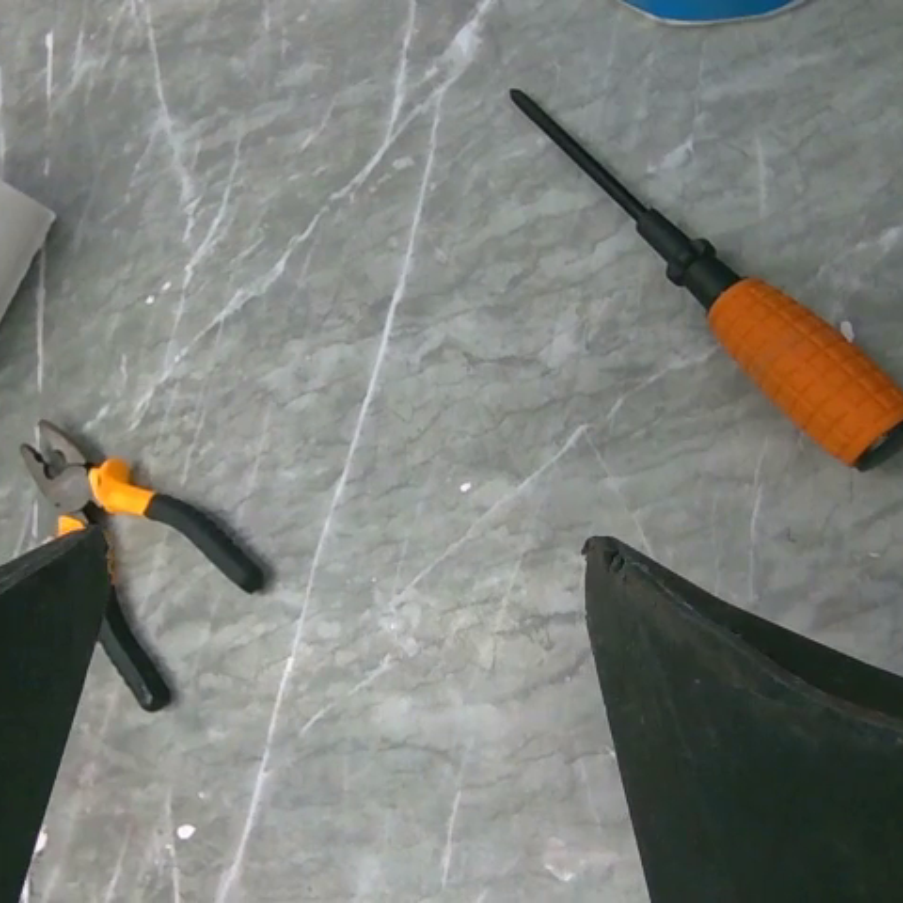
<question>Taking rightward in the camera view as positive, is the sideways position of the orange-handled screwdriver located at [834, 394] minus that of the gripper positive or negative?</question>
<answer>Positive.</answer>
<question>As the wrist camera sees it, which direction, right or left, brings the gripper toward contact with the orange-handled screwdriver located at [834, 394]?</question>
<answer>Right.</answer>
